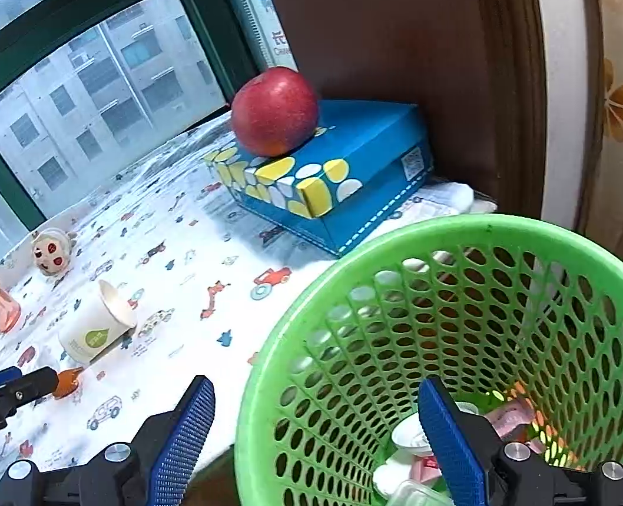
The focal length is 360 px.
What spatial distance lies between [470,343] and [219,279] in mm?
268

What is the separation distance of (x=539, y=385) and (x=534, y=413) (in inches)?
1.30

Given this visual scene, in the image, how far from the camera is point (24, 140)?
0.62 meters

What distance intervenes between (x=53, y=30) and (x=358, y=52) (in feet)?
2.30

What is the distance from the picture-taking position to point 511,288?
0.839ft

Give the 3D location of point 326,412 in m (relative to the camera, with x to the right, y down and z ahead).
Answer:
(0.011, 0.120, 0.255)

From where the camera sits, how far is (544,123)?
29.6cm

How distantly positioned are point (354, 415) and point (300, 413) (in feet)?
0.28

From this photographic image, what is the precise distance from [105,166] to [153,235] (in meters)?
0.42

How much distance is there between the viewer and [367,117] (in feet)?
1.12

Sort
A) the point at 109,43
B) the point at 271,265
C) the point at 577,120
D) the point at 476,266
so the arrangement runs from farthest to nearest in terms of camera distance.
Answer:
the point at 109,43, the point at 577,120, the point at 271,265, the point at 476,266

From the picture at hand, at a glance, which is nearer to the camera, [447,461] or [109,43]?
[447,461]

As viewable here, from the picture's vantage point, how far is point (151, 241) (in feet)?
1.70

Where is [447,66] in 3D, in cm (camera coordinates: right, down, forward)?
(11.9, -16.9, 27.8)

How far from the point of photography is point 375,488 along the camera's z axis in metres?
0.32

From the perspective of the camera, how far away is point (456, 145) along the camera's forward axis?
13.06 inches

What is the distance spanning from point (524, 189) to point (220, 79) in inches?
31.45

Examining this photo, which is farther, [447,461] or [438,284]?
[438,284]

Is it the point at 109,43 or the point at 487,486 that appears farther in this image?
the point at 109,43

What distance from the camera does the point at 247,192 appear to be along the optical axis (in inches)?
14.93

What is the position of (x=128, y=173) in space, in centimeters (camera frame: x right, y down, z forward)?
(-43.9, -20.0, 78.5)

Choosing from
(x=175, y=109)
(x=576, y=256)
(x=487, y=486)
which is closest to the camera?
(x=487, y=486)

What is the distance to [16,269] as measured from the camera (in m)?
0.67
